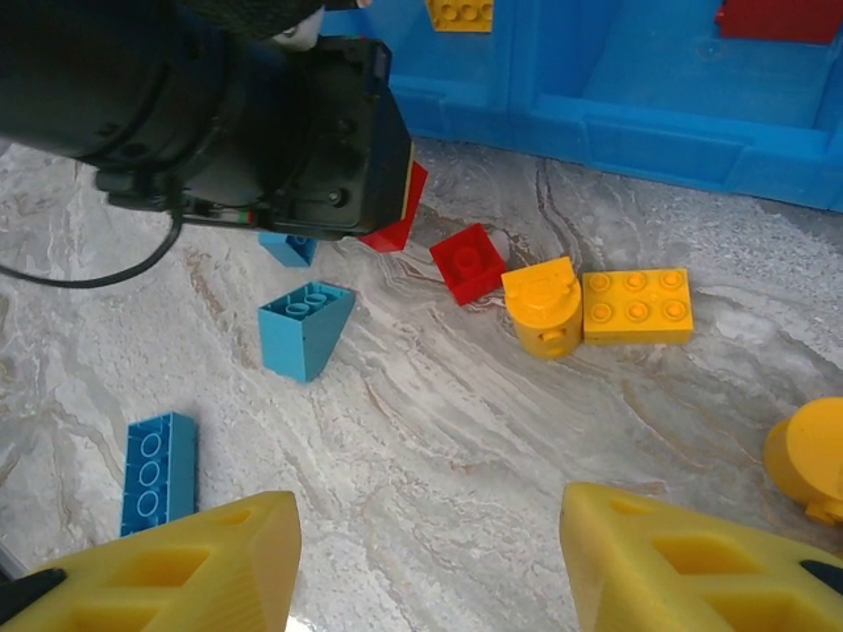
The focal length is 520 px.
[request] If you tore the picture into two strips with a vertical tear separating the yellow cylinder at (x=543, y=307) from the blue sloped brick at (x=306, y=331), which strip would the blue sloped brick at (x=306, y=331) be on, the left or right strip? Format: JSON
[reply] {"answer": "left"}
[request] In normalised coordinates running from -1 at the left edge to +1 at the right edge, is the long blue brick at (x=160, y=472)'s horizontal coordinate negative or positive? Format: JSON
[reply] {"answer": "negative"}
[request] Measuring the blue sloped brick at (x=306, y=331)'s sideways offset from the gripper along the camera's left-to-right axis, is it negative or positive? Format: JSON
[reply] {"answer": "negative"}
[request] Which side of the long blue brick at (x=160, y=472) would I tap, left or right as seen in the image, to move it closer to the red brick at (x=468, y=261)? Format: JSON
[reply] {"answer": "left"}
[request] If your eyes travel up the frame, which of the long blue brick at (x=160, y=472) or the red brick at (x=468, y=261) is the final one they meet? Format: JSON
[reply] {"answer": "the red brick"}
